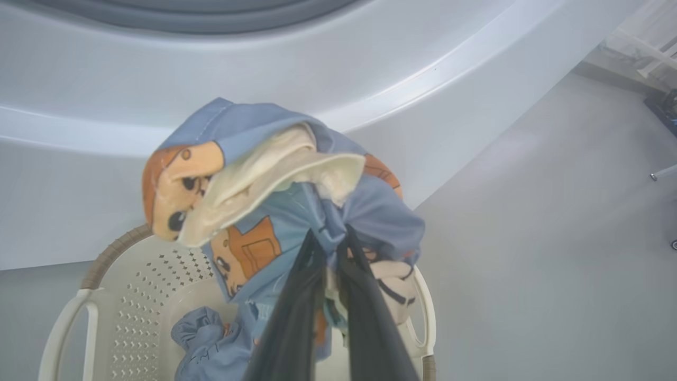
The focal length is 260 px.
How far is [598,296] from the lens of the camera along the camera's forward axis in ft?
1.811

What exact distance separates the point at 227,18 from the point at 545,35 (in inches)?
8.01

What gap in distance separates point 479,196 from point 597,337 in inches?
14.22

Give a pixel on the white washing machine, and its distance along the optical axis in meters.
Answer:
(370, 79), 0.189 meters

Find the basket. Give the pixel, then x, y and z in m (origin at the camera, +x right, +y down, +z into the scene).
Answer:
[137, 296], at (-0.195, 0.089, 0.244)

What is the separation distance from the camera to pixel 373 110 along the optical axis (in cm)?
20.6

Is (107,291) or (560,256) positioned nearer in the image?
(107,291)

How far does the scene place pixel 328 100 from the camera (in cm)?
19.6

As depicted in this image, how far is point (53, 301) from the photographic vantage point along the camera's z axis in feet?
0.984

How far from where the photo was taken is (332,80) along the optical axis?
0.184 meters

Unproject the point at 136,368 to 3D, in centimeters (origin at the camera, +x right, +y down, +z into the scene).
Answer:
(-19.0, 15.3, 23.4)

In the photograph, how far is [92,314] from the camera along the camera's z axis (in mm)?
200

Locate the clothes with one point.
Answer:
(254, 158)

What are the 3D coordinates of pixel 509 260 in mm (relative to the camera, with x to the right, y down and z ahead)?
(355, 118, 536)

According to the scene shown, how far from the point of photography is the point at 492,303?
18.63 inches

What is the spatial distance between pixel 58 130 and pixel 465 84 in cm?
27.8

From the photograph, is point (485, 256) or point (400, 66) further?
point (485, 256)

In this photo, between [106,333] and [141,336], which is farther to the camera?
[141,336]

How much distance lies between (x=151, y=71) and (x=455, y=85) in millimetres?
202

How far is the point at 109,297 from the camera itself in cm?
21.4
